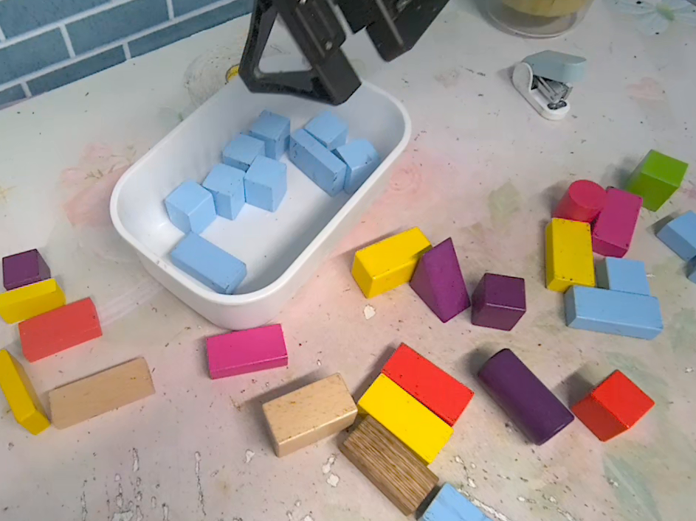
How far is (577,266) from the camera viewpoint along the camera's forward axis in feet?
1.431

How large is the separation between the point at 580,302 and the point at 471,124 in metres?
0.206

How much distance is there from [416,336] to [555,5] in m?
0.395

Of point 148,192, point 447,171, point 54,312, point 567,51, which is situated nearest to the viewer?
point 54,312

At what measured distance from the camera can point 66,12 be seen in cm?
49.7

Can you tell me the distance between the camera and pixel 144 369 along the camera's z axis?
342mm

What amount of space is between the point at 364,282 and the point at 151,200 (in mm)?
190

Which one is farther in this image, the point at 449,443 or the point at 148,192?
the point at 148,192

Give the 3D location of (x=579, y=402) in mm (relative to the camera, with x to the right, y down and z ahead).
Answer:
(155, 95, 373)

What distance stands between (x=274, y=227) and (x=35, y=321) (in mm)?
211

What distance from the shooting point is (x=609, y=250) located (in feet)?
1.492

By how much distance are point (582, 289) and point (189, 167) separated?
1.096ft

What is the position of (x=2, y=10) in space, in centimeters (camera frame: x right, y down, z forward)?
(-34.1, -23.2, 45.5)

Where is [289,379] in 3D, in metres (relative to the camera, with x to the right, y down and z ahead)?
(-0.046, 0.085, 0.367)

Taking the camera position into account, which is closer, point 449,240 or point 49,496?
point 49,496

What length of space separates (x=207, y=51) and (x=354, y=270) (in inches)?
12.75

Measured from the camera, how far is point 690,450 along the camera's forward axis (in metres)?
0.380

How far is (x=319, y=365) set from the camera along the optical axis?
375 millimetres

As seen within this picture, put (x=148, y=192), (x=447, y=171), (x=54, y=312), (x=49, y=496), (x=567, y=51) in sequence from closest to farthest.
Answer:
1. (x=49, y=496)
2. (x=54, y=312)
3. (x=148, y=192)
4. (x=447, y=171)
5. (x=567, y=51)

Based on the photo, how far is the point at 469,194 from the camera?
0.487 metres

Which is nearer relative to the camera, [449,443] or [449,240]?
[449,443]

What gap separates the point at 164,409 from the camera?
0.339m

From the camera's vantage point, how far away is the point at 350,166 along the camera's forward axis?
0.440 meters
